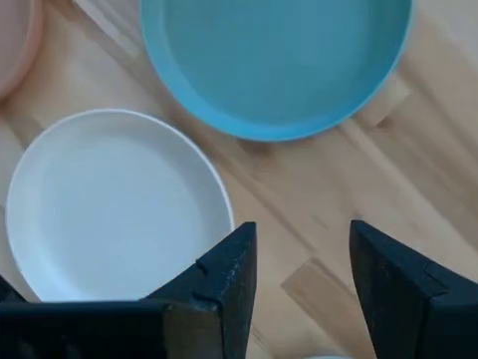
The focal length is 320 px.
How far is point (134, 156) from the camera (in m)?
0.260
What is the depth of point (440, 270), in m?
0.071
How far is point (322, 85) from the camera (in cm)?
23.8
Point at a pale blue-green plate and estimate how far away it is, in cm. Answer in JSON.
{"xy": [272, 66], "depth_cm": 24.0}
